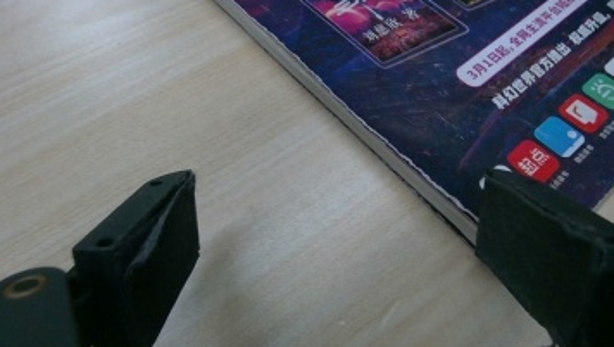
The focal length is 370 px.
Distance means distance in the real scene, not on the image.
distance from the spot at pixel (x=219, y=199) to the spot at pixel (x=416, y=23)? 10.2 centimetres
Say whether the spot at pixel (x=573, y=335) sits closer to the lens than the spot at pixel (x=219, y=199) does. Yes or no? yes
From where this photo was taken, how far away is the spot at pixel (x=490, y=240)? 8.6 centimetres
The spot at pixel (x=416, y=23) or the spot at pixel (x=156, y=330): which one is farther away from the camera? the spot at pixel (x=416, y=23)
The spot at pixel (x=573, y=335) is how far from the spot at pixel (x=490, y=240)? 2.5 centimetres
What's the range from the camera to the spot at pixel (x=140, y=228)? 6.9 centimetres
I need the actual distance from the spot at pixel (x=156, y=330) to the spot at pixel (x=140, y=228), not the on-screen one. 2.1 centimetres
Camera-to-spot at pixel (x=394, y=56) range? 14.0 centimetres
